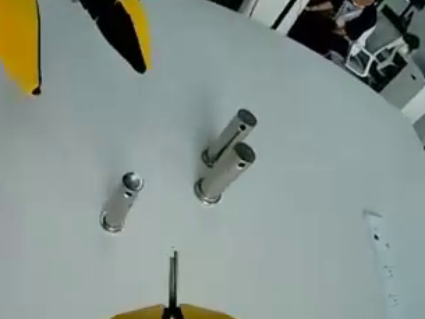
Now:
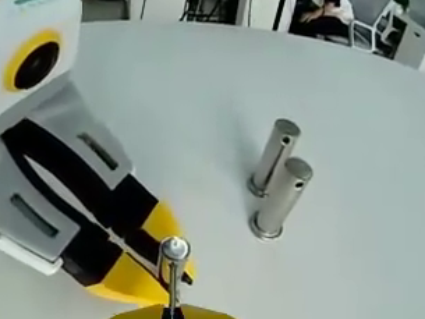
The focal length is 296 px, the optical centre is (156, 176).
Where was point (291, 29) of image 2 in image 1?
[290, 33]
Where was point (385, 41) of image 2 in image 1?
[380, 70]
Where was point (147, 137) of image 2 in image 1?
[127, 91]
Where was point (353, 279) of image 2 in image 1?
[269, 258]
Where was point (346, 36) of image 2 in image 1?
[343, 54]
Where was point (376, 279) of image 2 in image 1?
[290, 266]
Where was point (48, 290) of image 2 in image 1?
[16, 199]
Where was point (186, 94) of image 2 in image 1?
[172, 62]
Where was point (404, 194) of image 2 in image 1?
[339, 207]
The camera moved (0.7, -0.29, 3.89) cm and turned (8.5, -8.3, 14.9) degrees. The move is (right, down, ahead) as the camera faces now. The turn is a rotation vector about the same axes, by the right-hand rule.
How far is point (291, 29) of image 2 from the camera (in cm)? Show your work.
Same point in image 1: (290, 33)
Lens distortion: too large to triangulate
Estimated depth: about 194.3 cm
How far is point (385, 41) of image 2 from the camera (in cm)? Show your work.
Same point in image 1: (380, 70)
Lens distortion: too large to triangulate
Estimated depth: about 242.3 cm
